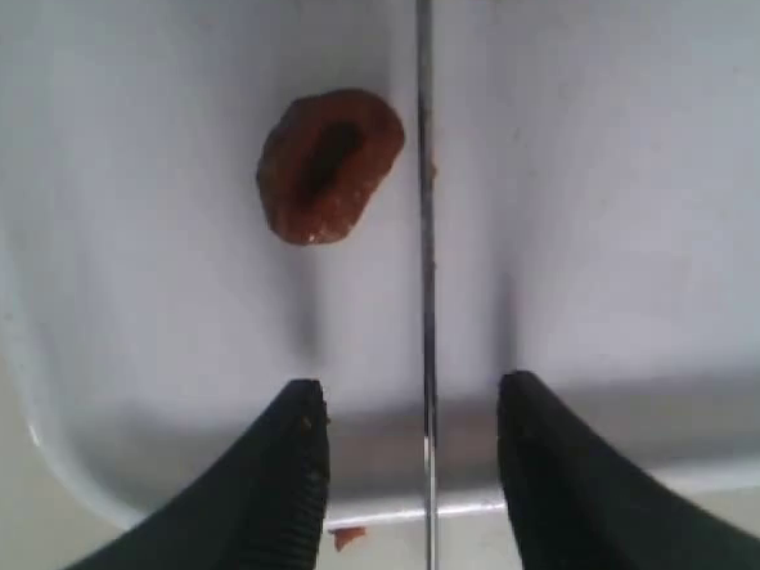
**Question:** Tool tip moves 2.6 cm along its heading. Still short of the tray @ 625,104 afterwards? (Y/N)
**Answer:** N

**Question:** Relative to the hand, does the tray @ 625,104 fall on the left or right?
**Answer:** Right, I think.

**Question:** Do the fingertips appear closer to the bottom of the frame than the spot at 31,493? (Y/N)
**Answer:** N.

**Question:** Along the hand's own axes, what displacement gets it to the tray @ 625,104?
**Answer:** Move 3.9 cm right, 5.7 cm up and 1.6 cm forward.

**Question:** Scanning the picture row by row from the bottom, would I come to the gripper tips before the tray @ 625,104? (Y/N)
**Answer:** Y.

